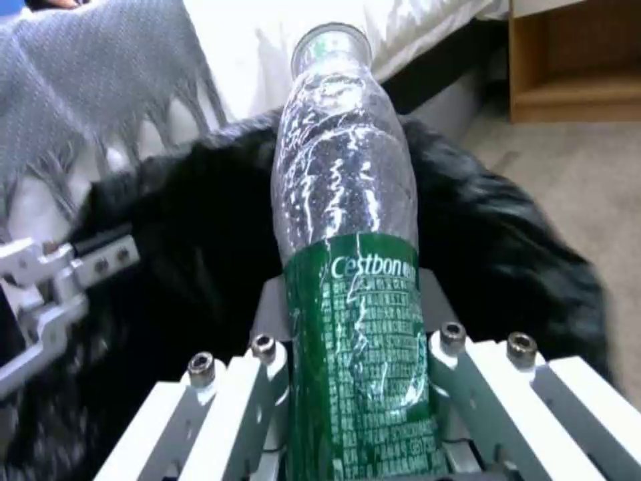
(1) What margin of depth does pixel [131, 117] have over pixel [23, 233]? Roughly is fine. Answer in a sentence.
Solution: That's about 69 mm.
(2) Which is further off, pixel [497, 41] or pixel [73, 57]? Answer in a sentence.
Solution: My answer is pixel [497, 41].
(3) Estimate the distance between the camera and pixel [175, 21]. Roughly is fine. Tell me briefly.
Solution: About 517 mm.
(4) Work out which of pixel [76, 75] and pixel [573, 203] is closer to the camera. Answer in a sentence.
Solution: The closer one is pixel [76, 75].
